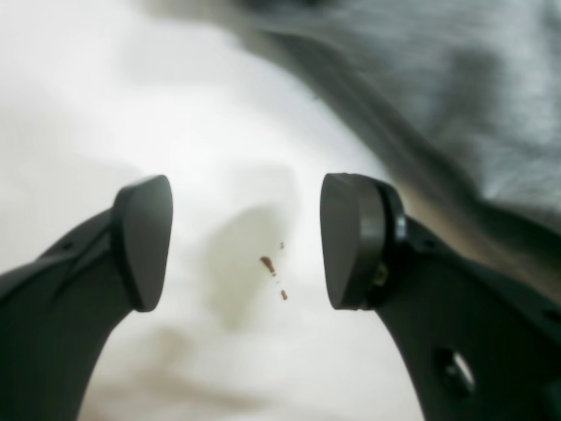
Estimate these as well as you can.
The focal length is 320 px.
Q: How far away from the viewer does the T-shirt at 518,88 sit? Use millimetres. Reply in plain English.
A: Relative to the camera, the T-shirt at 518,88 sits at a depth of 130 mm.
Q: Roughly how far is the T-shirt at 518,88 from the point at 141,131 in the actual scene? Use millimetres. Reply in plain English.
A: Between the T-shirt at 518,88 and the point at 141,131, the distance is 164 mm.
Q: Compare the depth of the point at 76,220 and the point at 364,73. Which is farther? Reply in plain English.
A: Between the point at 76,220 and the point at 364,73, the one lying at greater depth is the point at 76,220.
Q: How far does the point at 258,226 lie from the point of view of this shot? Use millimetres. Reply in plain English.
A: Measured from the camera, the point at 258,226 is 153 mm away.
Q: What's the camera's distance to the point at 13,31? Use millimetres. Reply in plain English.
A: The distance between the camera and the point at 13,31 comes out to 158 mm.
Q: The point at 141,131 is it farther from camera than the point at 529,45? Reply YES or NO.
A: YES
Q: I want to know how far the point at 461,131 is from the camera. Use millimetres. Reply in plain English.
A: By my estimate, the point at 461,131 is 137 mm from the camera.
